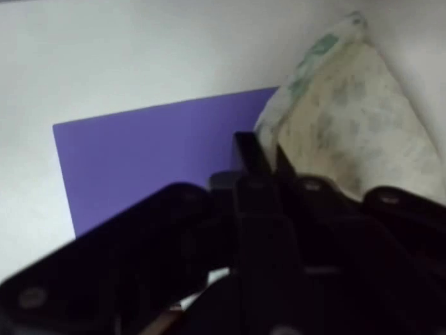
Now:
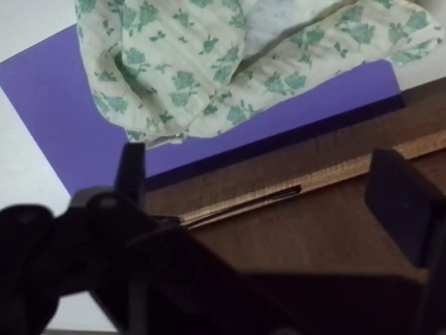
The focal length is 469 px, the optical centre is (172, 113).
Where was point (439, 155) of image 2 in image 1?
hidden
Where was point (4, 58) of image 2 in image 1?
[69, 120]
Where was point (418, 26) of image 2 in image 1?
hidden
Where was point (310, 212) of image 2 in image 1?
hidden
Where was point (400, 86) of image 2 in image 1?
hidden
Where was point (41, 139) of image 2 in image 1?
[71, 192]
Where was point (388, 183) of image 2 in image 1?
on the gripper
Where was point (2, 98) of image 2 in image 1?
[52, 150]
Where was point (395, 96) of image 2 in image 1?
hidden
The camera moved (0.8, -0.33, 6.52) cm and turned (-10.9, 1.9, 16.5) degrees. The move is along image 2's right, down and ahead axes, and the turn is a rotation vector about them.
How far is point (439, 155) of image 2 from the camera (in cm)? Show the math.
Match in image 1: hidden, so can't triangulate
Depth by eye ≈ 31.1 cm
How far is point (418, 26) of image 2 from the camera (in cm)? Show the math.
Match in image 1: hidden, so can't triangulate
Depth by eye ≈ 28.8 cm
